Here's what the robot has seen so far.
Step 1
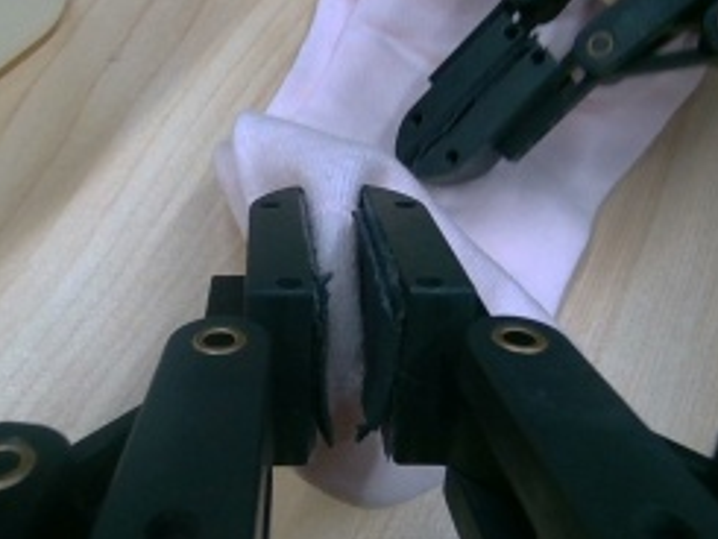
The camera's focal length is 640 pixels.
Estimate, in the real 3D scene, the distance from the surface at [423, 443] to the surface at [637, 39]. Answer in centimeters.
9.4cm
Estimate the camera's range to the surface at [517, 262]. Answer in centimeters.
The camera is 15.8cm from the surface at [517, 262].
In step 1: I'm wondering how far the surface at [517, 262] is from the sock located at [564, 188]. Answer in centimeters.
I get 2.9cm.
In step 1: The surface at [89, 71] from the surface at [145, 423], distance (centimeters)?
It comes to 14.4cm.
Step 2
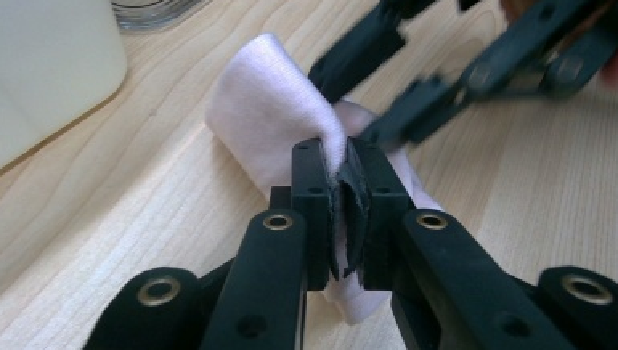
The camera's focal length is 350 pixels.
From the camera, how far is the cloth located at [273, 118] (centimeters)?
It's roughly 9.5cm from the lens.
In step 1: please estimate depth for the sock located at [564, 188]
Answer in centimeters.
It's roughly 17.3cm from the lens.
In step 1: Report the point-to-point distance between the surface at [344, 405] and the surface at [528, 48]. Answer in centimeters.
Looks like 8.9cm.
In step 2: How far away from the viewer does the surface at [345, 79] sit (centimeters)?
Close to 12.9cm.
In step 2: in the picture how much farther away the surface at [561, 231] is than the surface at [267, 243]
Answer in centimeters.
by 9.3cm
